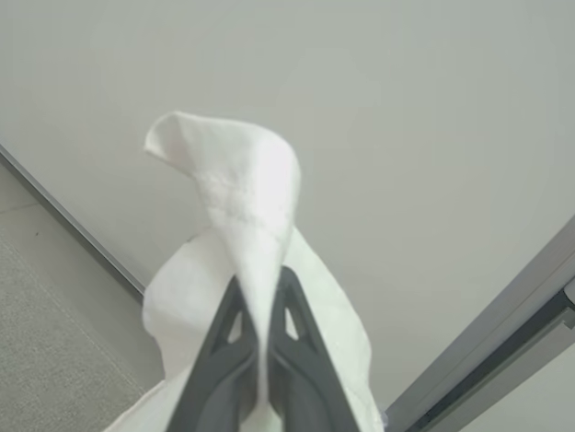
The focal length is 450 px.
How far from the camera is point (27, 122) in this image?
2.652ft

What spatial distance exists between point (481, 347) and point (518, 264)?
9.8 centimetres

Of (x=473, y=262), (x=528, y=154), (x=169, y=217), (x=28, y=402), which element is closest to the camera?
(x=28, y=402)

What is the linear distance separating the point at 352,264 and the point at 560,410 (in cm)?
23.0

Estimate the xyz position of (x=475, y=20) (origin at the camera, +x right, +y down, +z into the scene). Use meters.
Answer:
(0.144, -0.150, 0.368)

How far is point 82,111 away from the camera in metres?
0.72

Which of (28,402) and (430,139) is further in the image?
(430,139)

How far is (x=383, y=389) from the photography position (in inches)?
20.79

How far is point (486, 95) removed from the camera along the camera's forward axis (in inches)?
14.92

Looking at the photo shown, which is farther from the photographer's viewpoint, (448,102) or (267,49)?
(267,49)

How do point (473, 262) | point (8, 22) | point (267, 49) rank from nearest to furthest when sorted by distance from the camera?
point (473, 262), point (267, 49), point (8, 22)

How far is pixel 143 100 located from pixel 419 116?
38.6 centimetres

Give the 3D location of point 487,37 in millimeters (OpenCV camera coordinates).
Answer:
(153, -137, 367)

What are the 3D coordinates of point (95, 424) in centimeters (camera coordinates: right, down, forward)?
(-12.2, 13.1, 27.2)

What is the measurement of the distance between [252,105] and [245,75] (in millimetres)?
33

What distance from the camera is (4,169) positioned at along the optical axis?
870 mm

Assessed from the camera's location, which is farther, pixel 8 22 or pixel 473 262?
pixel 8 22

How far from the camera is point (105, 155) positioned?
2.352 feet

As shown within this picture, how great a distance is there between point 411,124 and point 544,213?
0.428ft

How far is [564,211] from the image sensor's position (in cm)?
37.1

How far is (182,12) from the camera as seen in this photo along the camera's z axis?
0.54 m

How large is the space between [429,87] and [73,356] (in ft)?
1.16

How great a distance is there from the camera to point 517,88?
36.5cm
